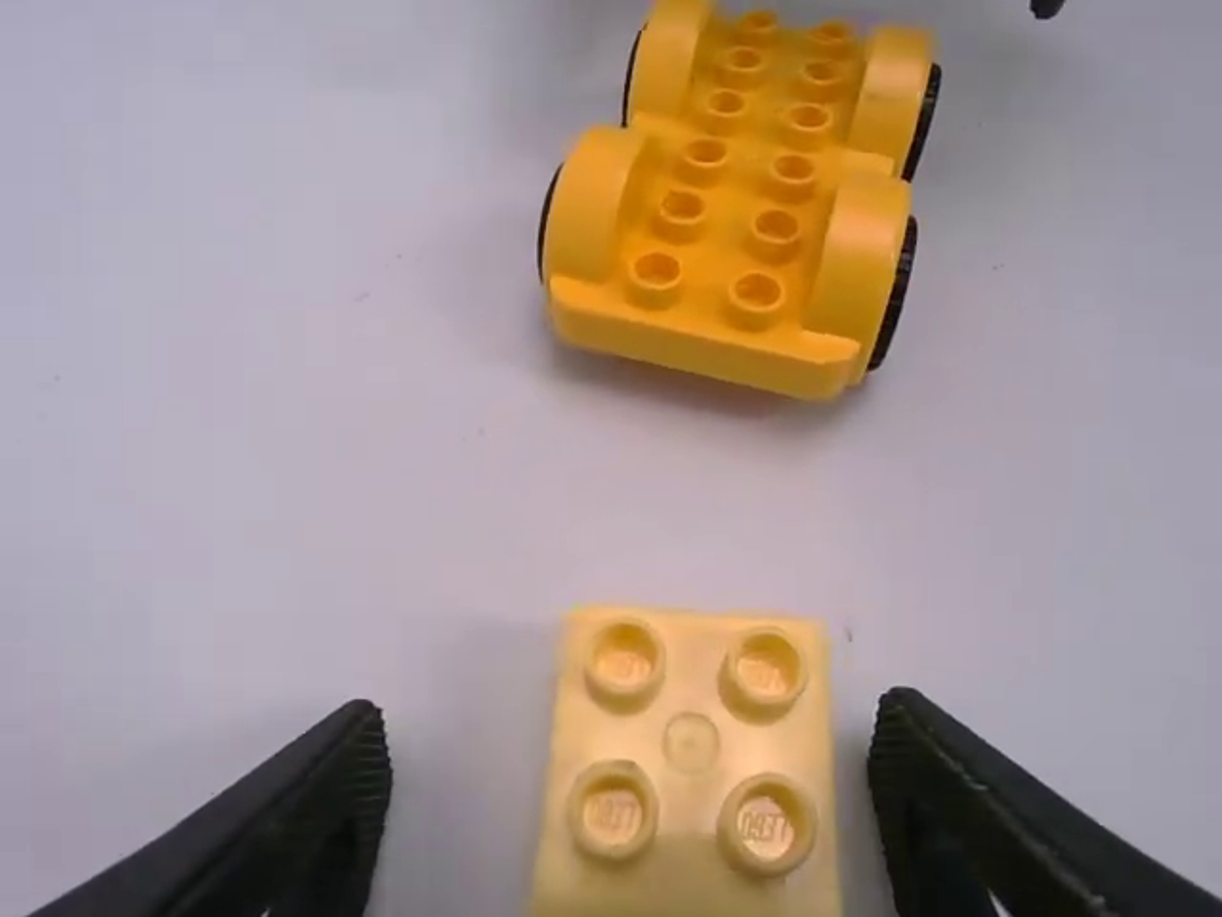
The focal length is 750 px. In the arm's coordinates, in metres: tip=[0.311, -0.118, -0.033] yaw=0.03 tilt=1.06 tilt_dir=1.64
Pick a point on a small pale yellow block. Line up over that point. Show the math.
Small pale yellow block: at (688, 747)
Spot straight below the gripper: (631, 736)
Error right in the picture: about 0.007 m
Error up in the picture: about -0.004 m
Picture right, in the arm's axes = (cos(yaw), sin(yaw)) = (cos(0.03), sin(0.03)) = (1.000, 0.030)
Picture up, in the arm's axes = (-sin(yaw), cos(yaw)) = (-0.030, 1.000)
Move = error right * picture right + error up * picture up = 0.007 * (1.000, 0.030) + (-0.004) * (-0.030, 1.000) = (0.007, -0.004) m
New position = tip + move = (0.311, -0.118) + (0.007, -0.004) = (0.318, -0.122) m
Length of the move = sqrt(0.007^2 + (-0.004)^2) = 0.008 m
Lined up to begin with (within 0.02 m)? 0.008 < 0.02, so yes
